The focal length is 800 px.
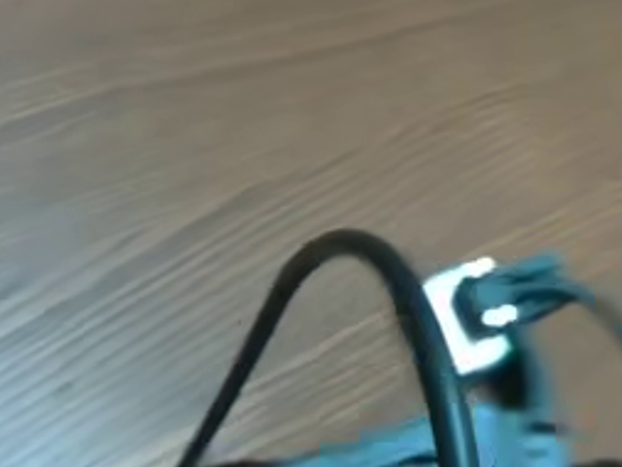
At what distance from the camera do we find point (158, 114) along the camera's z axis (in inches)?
22.89

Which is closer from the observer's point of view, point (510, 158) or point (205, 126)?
point (205, 126)

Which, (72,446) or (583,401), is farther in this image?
(583,401)

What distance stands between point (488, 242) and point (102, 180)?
11.40 inches

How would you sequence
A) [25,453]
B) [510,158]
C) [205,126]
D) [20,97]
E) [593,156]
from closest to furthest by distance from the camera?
[25,453] < [20,97] < [205,126] < [510,158] < [593,156]

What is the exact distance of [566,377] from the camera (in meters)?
0.603

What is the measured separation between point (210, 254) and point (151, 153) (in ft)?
0.262

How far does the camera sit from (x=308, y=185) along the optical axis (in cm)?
60.0

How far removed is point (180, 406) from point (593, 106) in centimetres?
50.8

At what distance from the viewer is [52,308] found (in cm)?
49.3

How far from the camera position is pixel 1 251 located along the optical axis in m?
0.499

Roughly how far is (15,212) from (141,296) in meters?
0.085

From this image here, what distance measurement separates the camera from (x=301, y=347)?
1.758 feet

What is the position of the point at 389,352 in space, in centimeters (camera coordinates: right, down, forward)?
(5.6, 8.3, 55.7)

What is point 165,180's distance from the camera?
1.830 feet

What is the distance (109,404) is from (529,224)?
0.365m

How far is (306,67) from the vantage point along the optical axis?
65.1 centimetres

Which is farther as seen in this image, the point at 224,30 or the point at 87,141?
the point at 224,30

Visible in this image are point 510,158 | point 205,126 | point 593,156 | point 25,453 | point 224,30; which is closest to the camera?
point 25,453

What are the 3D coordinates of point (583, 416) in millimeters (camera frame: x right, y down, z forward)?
(211, 143, 592)

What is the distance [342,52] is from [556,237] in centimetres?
23.8

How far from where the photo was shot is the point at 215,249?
548mm

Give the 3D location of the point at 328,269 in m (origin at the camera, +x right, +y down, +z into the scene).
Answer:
(0.014, 0.025, 0.570)
